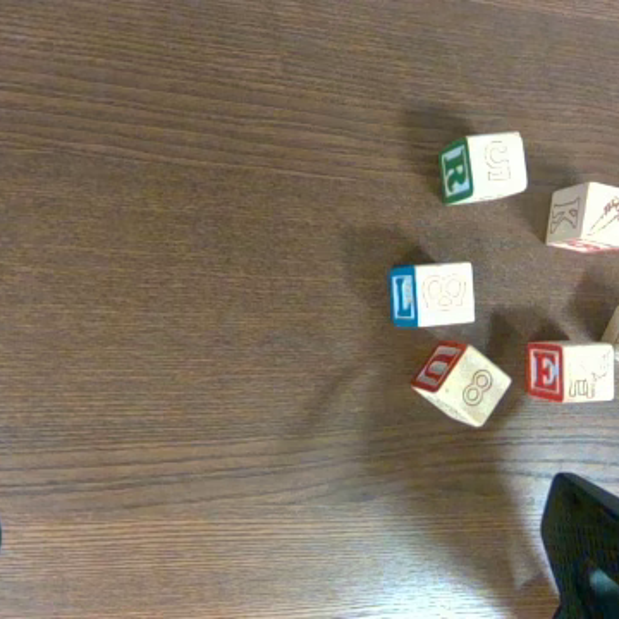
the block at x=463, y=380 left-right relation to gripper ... Right.
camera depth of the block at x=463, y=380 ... 27.4 centimetres.
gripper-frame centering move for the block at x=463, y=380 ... 9.3 centimetres to the right and 7.9 centimetres down.
